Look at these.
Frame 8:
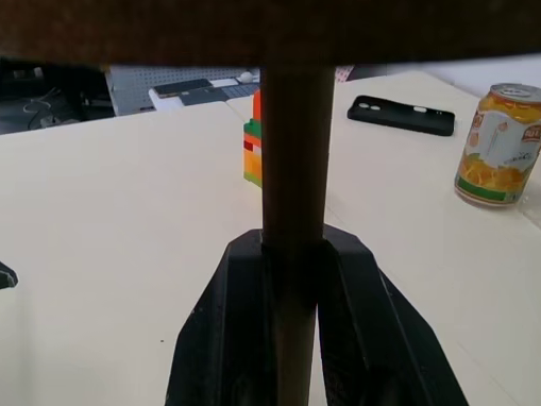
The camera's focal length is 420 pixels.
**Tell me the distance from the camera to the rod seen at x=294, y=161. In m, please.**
0.073 metres, roughly.

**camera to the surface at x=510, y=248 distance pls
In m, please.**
It's roughly 0.400 metres from the lens.

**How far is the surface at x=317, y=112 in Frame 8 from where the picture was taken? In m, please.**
Looks like 0.070 metres.

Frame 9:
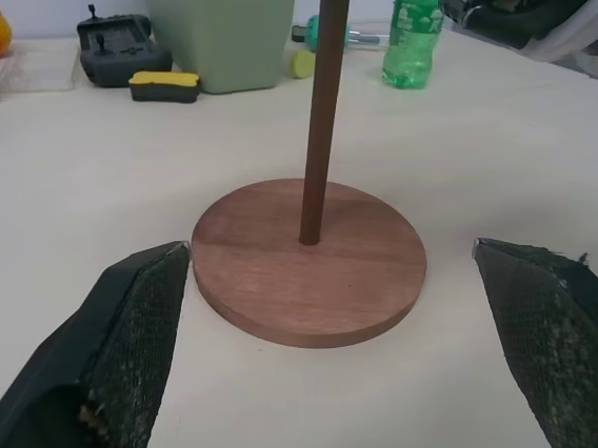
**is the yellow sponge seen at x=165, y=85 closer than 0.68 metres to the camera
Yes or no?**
yes

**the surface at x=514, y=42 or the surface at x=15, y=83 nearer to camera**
The surface at x=514, y=42 is the nearer one.

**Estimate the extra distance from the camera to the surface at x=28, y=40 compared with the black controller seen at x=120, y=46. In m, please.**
The surface at x=28, y=40 sits 0.094 metres further back.

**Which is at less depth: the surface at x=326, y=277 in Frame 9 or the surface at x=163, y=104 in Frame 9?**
the surface at x=326, y=277 in Frame 9

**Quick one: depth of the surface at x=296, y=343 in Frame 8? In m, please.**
Approximately 0.090 metres.

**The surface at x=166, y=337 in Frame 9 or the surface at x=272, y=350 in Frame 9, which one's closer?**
Looks like the surface at x=166, y=337 in Frame 9.

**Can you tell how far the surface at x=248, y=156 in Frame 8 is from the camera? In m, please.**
Roughly 0.464 metres from the viewpoint.

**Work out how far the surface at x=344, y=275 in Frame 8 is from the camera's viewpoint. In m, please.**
Roughly 0.073 metres from the viewpoint.

